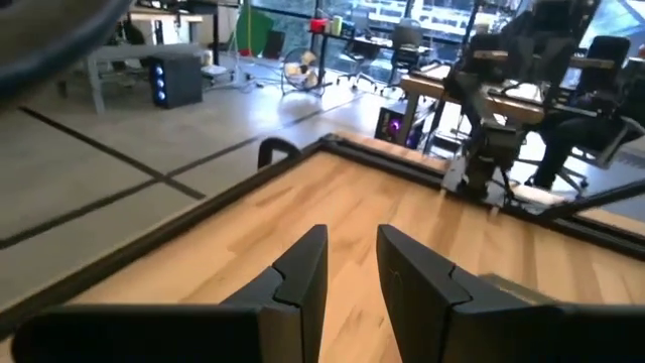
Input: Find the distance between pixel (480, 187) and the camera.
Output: 70.4 centimetres.
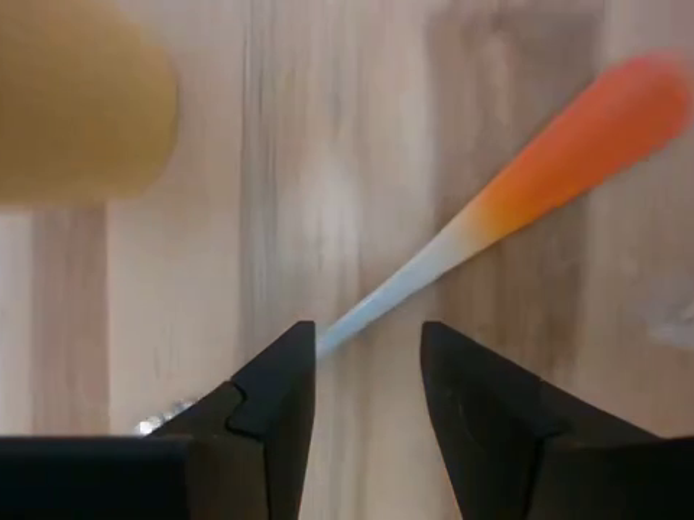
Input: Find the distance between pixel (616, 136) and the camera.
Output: 10.8 centimetres.
